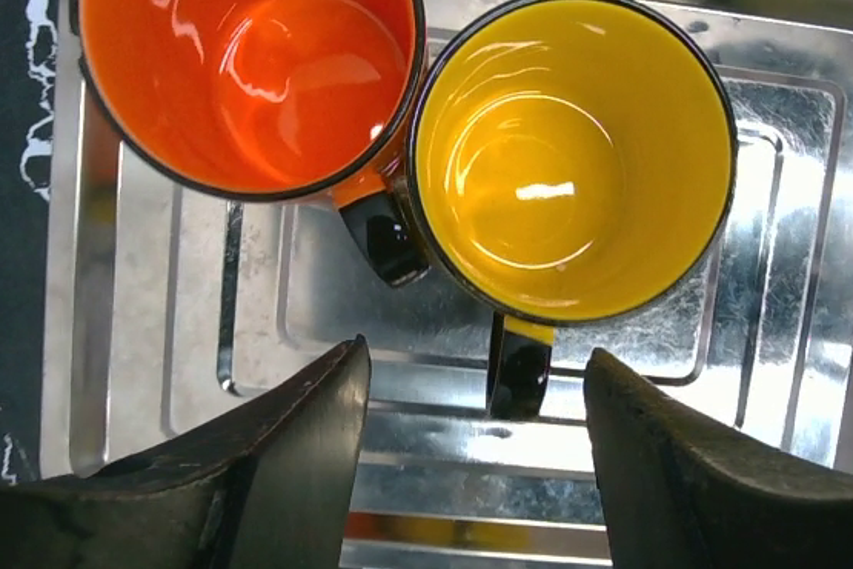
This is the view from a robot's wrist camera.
Is the orange mug seen at <254, 40> left or right of the gripper, and by how much (centimeters)?
left by 8.3
Quick one: lateral offset from the jaws to the metal tray seen at <189, 299> (centimeters)?
left by 11.5
distance left right from fingers to the yellow mug seen at <572, 160> (centimeters)?
right by 3.7
What is the projected distance from the fingertips to the yellow mug seen at <572, 160> along the approach direction (centimeters)? Digits only.
10.7
